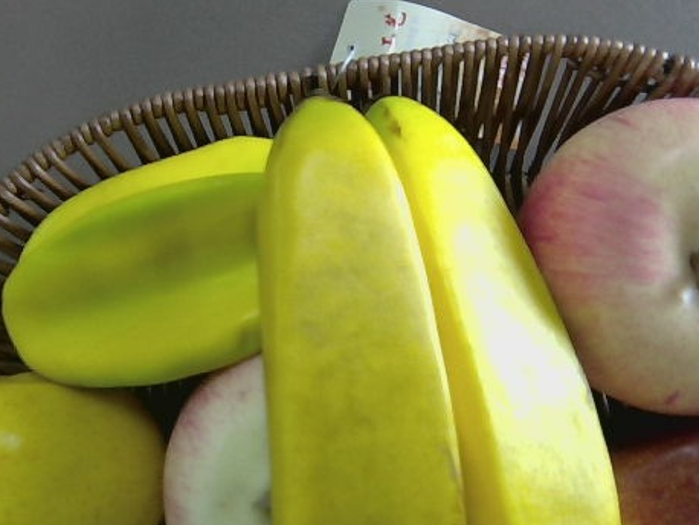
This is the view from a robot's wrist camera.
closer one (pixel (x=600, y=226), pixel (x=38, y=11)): pixel (x=600, y=226)
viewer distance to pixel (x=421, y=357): 145 mm
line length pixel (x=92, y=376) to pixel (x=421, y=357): 88 mm
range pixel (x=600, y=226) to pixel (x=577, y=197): 10 mm
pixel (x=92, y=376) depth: 178 mm
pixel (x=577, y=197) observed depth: 178 mm
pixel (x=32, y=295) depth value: 182 mm
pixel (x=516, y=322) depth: 162 mm
